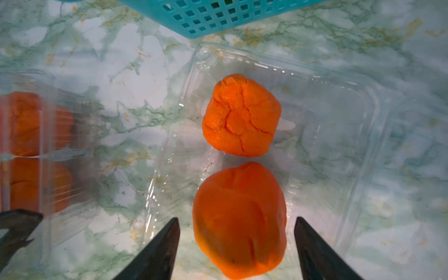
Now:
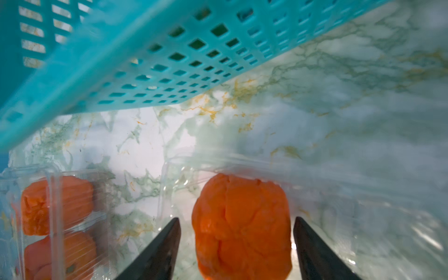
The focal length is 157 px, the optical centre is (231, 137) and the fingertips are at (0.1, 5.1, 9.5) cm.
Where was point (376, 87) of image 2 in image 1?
[347, 47]
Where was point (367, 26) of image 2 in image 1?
[347, 4]
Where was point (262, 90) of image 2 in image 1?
[268, 39]
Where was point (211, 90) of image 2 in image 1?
[224, 32]
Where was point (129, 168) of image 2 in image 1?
[124, 99]
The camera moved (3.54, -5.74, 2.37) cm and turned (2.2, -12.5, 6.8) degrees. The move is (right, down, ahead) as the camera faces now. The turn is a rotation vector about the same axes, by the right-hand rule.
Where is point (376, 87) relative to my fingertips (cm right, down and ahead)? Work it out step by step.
Match in image 1: (347, 47)
Lens distortion: small, but non-square pixels can throw off triangulation
Depth ≈ 10.1 cm
Right of the camera ≈ 9.3 cm
Down from the camera ≈ -3.0 cm
From the fingertips = (right, down, depth) - fingertips = (9.3, -3.0, 10.1) - (0.1, 5.1, 9.5) = (9.2, -8.1, 0.6) cm
Between the fingers? no
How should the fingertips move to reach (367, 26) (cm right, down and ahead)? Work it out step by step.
Match in image 1: (347, 4)
Lens distortion: small, but non-square pixels can throw off triangulation
Depth ≈ 10.3 cm
Right of the camera ≈ 8.9 cm
Down from the camera ≈ -6.8 cm
From the fingertips = (right, down, depth) - fingertips = (8.9, -6.8, 10.3) - (0.1, 5.1, 9.5) = (8.8, -11.9, 0.8) cm
Between the fingers? no
